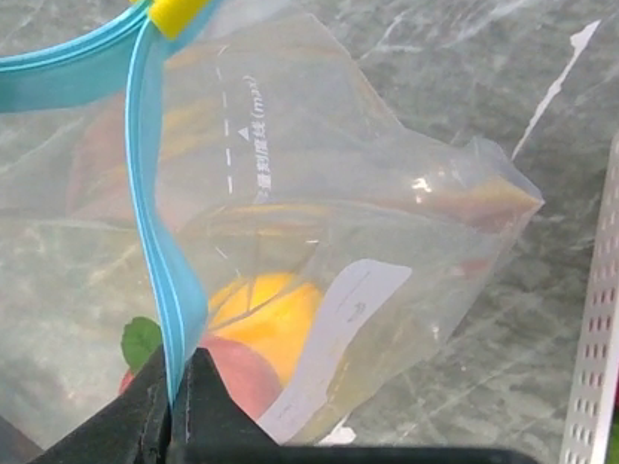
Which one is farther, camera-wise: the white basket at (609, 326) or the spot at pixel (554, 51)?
The spot at pixel (554, 51)
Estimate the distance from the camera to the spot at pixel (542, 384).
About 40.5 cm
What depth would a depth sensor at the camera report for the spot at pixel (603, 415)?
About 32.1 cm
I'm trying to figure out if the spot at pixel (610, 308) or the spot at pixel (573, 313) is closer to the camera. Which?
The spot at pixel (610, 308)
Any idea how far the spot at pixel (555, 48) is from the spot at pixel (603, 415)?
About 23.3 cm
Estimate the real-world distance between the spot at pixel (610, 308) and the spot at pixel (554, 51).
About 17.4 cm
